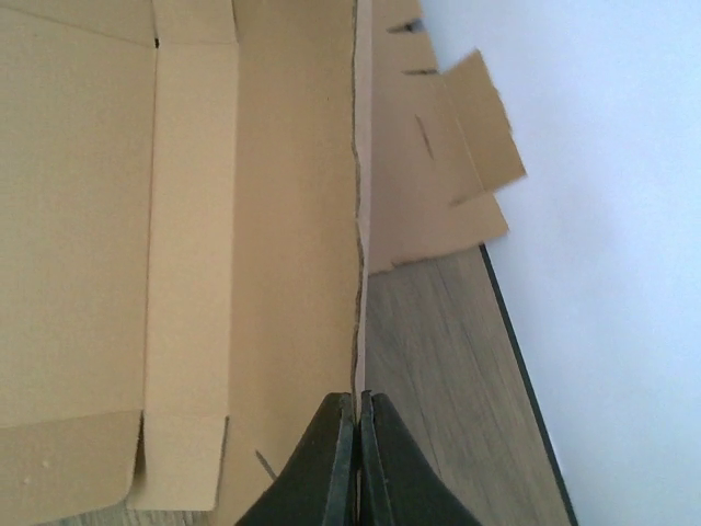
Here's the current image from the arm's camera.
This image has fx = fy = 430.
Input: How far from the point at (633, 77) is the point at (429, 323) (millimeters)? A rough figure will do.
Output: It's about 317 mm.
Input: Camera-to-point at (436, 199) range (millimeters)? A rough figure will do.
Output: The depth is 516 mm.
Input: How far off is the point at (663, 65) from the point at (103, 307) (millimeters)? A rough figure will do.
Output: I'd say 515 mm.
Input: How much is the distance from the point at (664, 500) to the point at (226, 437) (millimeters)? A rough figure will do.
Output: Around 472 mm, point to point.
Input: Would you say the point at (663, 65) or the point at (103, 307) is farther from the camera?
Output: The point at (663, 65) is further.
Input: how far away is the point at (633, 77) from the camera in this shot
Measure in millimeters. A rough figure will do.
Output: I'd estimate 414 mm.
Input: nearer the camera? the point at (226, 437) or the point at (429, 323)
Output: The point at (226, 437) is in front.
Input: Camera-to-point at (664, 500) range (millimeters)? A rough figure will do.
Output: Somewhere near 453 mm.
